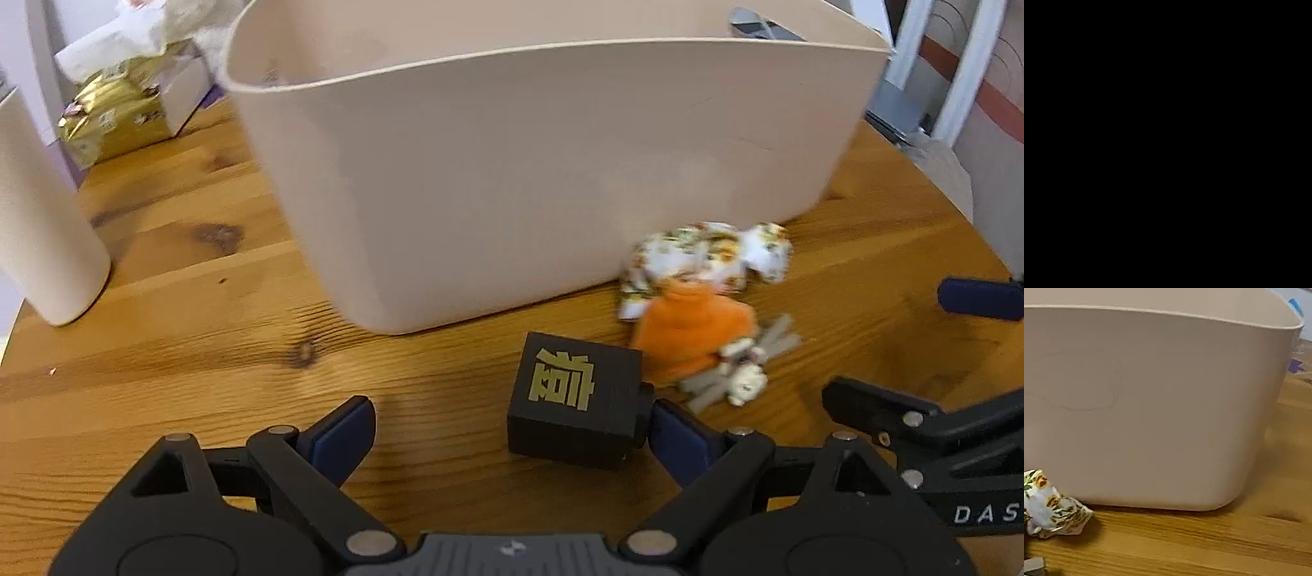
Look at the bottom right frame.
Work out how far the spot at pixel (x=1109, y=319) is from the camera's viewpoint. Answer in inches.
~6.1 inches

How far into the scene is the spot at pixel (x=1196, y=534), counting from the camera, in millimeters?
~219 millimeters

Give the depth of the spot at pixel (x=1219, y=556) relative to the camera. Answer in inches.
~8.1 inches

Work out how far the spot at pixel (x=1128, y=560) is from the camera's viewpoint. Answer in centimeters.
~19.5 centimeters

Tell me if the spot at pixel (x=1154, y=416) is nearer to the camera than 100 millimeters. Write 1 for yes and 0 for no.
0

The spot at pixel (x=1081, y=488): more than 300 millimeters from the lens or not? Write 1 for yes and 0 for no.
0

